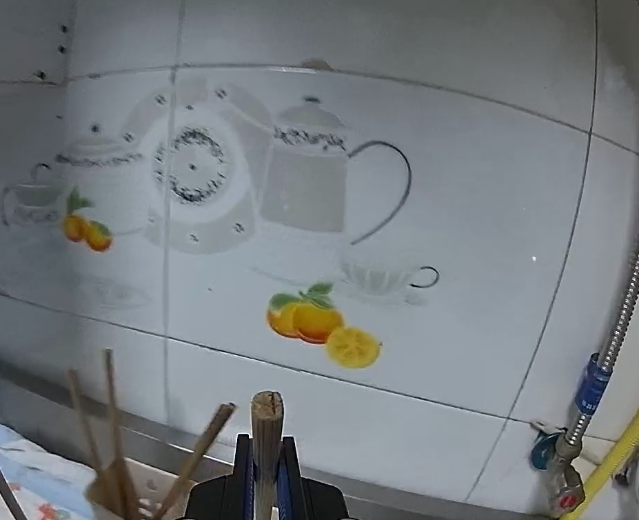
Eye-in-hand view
Does the camera see point <512, 241> at a greater distance than point <320, 456>? True or false? Answer: False
Distance from camera to point <100, 317> minus distance to point <263, 88>: what is it (millimeters)? Answer in a sentence. Answer: The offset in depth of point <100, 317> relative to point <263, 88> is 84 millimetres.
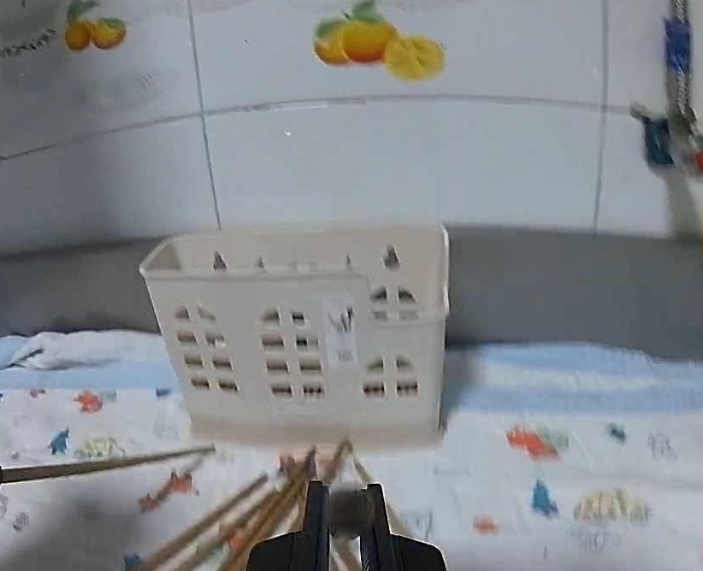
Does the camera see point <422, 271> at a greater distance than point <143, 405>? True or false? Answer: False
Distance from camera to point <180, 187> minus distance to point <439, 513>: what is it (millimeters)? Answer in a sentence. Answer: The offset in depth of point <180, 187> relative to point <439, 513> is 147 millimetres.
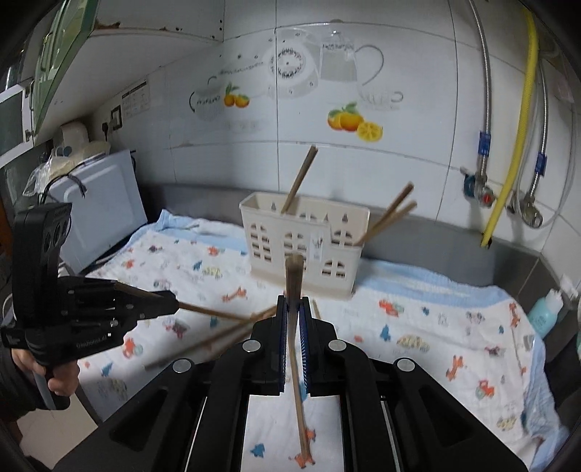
Does the camera see point <109, 175> at a greater distance than point <226, 323>? True or false? Answer: True
Distance from camera to point <201, 205> minus distance to point <476, 233>: what is it (millimeters)? Answer in a sentence. Answer: The offset in depth of point <201, 205> relative to point <476, 233> is 211 millimetres.
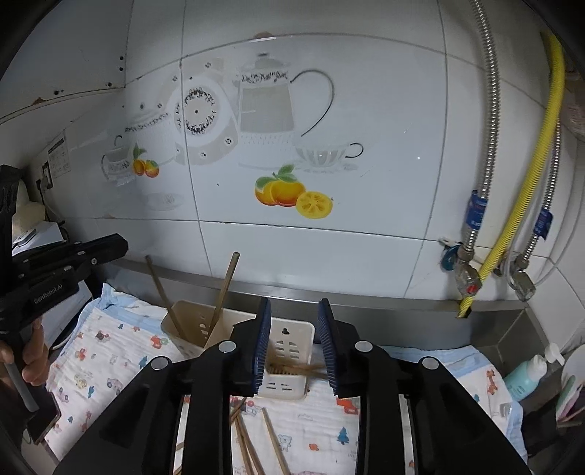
Does the camera see point <401, 368> at a greater distance than point <317, 211>? True or false? Answer: False
Distance from camera to point <421, 336> minus distance to point <456, 262>: what is it (millimeters)? Answer in a sentence. Answer: The offset in depth of point <421, 336> relative to point <456, 262> is 88 millimetres.
